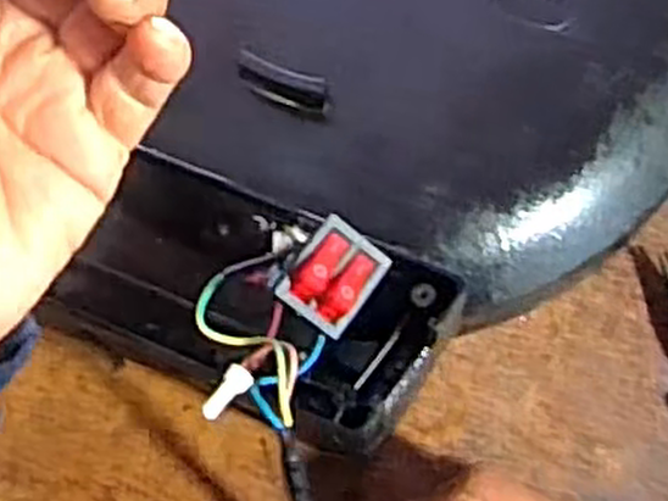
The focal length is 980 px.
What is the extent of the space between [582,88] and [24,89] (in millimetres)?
207

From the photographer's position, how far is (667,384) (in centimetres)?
42.7

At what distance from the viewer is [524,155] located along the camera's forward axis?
0.376 m

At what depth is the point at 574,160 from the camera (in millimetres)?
376

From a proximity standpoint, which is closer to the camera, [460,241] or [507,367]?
[460,241]

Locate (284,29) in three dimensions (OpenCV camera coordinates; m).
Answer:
(-0.020, -0.090, 0.409)

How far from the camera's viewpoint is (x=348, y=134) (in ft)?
1.283

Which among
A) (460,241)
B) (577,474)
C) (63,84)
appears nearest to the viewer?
(63,84)

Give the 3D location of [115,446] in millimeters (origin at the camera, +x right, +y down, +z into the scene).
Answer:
(-97, 87, 430)

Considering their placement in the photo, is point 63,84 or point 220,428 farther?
point 220,428

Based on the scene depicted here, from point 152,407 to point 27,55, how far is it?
0.184 m

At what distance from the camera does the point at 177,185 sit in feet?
1.334

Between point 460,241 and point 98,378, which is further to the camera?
point 98,378

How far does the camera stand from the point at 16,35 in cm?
29.2

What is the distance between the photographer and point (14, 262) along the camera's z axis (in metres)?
0.290

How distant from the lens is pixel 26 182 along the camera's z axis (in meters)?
0.292

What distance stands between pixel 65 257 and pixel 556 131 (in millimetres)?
190

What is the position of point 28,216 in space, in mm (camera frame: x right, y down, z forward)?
(-90, -10, 290)

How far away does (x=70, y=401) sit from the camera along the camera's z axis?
438 millimetres

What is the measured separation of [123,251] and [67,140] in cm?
11.8

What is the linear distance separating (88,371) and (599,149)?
9.48 inches

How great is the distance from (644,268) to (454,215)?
0.401ft

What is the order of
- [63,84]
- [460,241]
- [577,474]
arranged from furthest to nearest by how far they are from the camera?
[577,474]
[460,241]
[63,84]
